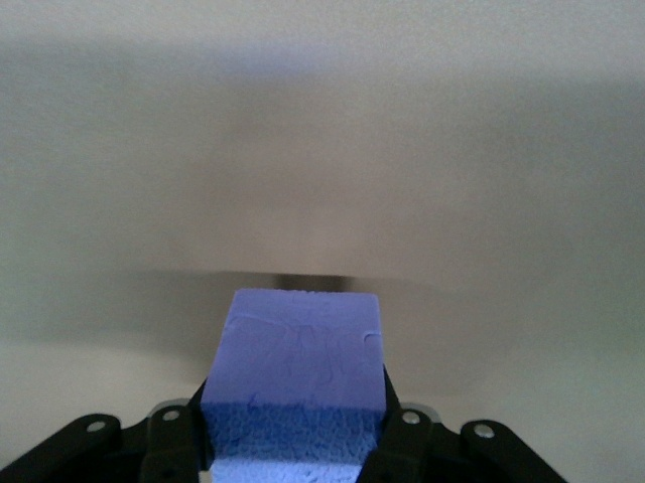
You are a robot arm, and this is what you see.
Which one is closer up, the spot at pixel (35, 245) or the spot at pixel (329, 151)? the spot at pixel (329, 151)
Along the viewing direction, how far away is the spot at pixel (301, 347)? [m] about 0.140 m
I want to know how far the spot at pixel (553, 190) is from the camera. [m] about 0.159 m
how far away is the spot at pixel (225, 93) from the camera in this shot
[m] about 0.140 m
Where along the depth axis is the spot at pixel (15, 87), counting from the camera? [m] about 0.139 m
If I drew a straight line from the spot at pixel (329, 151) to the spot at pixel (553, 190), how long would it be? [m] about 0.094 m
The spot at pixel (127, 185) — depth? [m] about 0.159 m
What is the direct line distance between the spot at pixel (15, 87) and the spot at pixel (301, 347)? [m] about 0.139 m
